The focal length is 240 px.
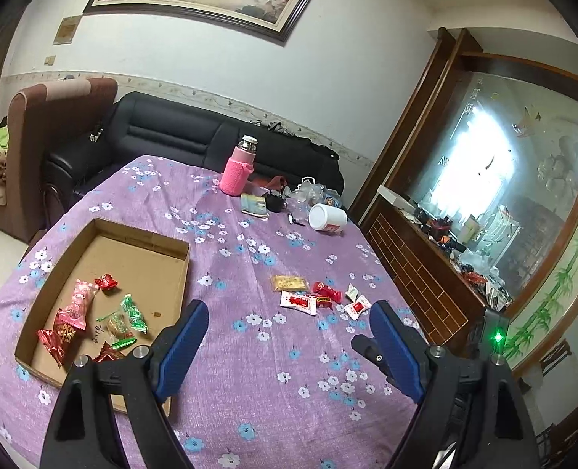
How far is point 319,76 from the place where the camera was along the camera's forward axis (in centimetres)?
153.3

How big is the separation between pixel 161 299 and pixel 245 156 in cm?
48.4

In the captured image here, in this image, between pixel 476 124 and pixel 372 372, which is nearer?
pixel 372 372

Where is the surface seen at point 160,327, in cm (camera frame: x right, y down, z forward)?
(-18.0, 13.0, 27.5)

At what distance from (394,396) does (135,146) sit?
1.738 meters

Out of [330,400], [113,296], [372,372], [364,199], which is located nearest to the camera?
[113,296]

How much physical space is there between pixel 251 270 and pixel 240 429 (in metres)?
0.307

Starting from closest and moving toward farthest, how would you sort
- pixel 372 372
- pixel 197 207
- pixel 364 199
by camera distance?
pixel 372 372 < pixel 197 207 < pixel 364 199

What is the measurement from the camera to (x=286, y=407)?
25.8 centimetres

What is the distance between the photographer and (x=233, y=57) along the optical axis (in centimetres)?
133.2

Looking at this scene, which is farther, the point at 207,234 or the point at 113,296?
the point at 207,234

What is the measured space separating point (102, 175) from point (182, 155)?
21.57 inches

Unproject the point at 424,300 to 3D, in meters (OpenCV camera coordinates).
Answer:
(0.699, 0.340, 1.035)

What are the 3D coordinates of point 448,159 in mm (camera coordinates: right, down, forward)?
(1108, -531, 1297)

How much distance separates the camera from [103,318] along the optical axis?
230mm

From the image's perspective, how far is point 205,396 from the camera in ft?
0.748

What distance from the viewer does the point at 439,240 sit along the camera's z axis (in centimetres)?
111.5

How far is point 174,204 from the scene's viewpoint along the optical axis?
538mm

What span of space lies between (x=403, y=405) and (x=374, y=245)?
128.6 cm

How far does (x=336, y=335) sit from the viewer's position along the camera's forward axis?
0.417m

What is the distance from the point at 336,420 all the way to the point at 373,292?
39.3 cm

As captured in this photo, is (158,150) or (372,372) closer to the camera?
(372,372)

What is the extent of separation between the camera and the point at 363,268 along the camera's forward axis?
2.216 feet
